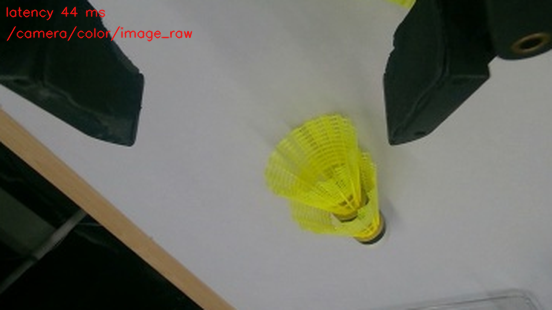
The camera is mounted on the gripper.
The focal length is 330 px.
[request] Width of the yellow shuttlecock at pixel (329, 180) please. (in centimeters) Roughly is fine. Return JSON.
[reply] {"answer_cm": 6}
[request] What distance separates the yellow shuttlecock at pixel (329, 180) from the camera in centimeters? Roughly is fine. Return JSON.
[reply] {"answer_cm": 22}
